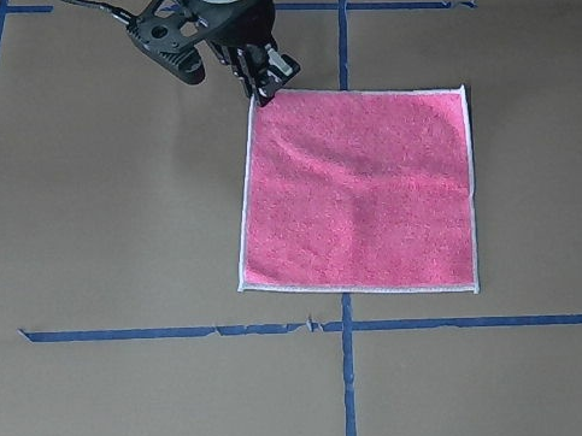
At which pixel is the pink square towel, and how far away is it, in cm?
(346, 190), 89.0 cm
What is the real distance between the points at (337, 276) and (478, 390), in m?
0.18
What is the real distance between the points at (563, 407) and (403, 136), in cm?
33.7
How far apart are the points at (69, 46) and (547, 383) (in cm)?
65.6
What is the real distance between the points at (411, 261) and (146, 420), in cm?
30.2
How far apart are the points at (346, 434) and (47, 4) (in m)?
0.61
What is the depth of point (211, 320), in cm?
83.5
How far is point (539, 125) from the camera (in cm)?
94.2
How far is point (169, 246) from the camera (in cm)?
86.3
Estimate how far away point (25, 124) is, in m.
0.91
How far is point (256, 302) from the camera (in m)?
0.84
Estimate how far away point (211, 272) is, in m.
0.85
